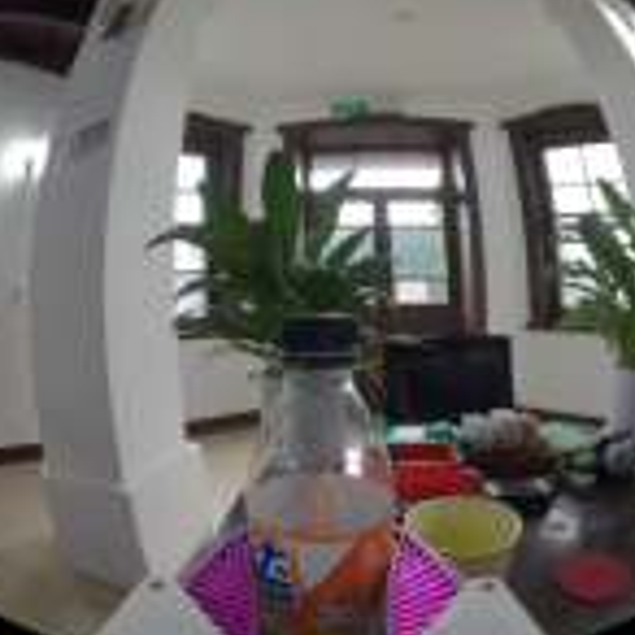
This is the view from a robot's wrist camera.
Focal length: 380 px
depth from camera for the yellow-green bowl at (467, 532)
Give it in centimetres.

26.8 centimetres

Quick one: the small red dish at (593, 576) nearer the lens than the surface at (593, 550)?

Yes

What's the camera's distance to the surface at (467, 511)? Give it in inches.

10.8 inches

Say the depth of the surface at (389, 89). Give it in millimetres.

3257 millimetres

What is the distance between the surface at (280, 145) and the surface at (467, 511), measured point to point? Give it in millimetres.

3829 millimetres

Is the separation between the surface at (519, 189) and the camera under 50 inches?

No

